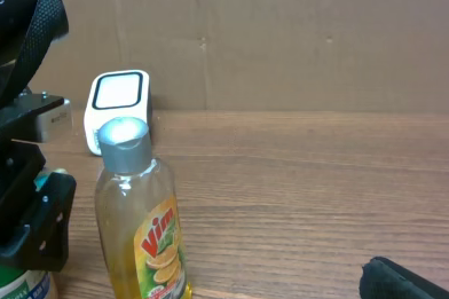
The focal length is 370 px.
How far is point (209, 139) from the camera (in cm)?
55.1
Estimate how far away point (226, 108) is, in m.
0.639
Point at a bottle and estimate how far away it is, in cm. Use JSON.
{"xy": [140, 235], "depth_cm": 22.8}
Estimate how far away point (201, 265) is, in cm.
33.2
